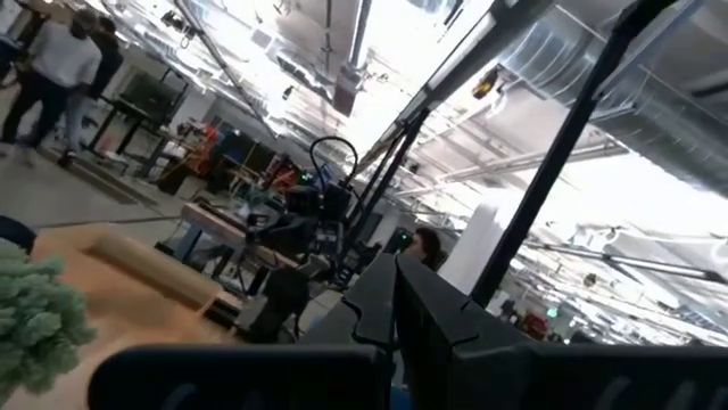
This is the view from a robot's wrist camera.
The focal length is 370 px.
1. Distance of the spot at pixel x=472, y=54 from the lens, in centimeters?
259.4 centimeters
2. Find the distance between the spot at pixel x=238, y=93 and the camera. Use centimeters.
542.6 centimeters
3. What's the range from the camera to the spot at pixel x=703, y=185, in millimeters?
3102 millimeters
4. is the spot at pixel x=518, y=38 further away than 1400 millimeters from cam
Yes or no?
yes
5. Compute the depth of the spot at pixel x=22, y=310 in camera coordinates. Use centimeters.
27.0 centimeters
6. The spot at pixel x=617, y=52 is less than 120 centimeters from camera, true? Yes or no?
yes
